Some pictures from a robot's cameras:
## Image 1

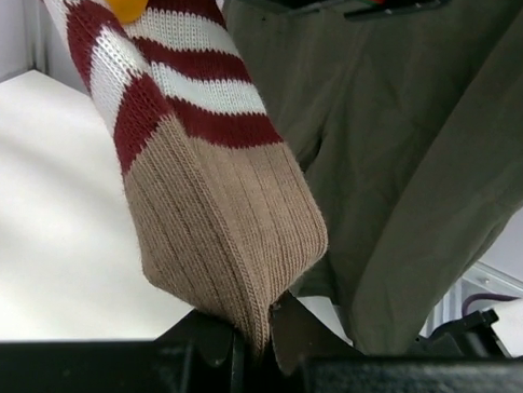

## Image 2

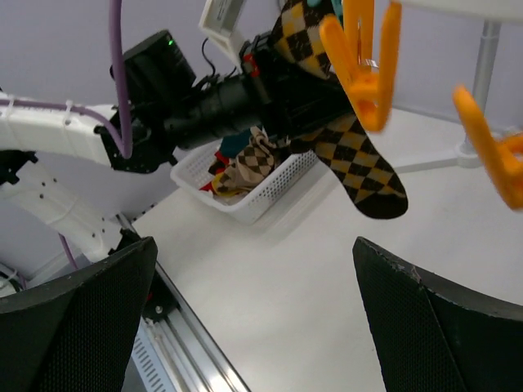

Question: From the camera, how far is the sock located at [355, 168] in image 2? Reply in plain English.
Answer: The estimated depth of the sock located at [355, 168] in image 2 from the camera is 36.9 cm.

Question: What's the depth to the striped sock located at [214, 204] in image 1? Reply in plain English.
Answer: The camera is separated from the striped sock located at [214, 204] in image 1 by 8.9 cm.

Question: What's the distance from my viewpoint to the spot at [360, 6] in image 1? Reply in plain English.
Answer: The camera sees the spot at [360, 6] in image 1 at a depth of 12.8 cm.

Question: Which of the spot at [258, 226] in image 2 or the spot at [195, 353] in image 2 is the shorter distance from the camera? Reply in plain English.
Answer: Looking at the spot at [258, 226] in image 2 and the spot at [195, 353] in image 2, what sits nearer the lens is the spot at [195, 353] in image 2.

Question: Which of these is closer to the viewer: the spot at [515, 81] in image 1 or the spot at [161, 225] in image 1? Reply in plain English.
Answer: Of the spot at [161, 225] in image 1 and the spot at [515, 81] in image 1, the one nearer the lens is the spot at [161, 225] in image 1.

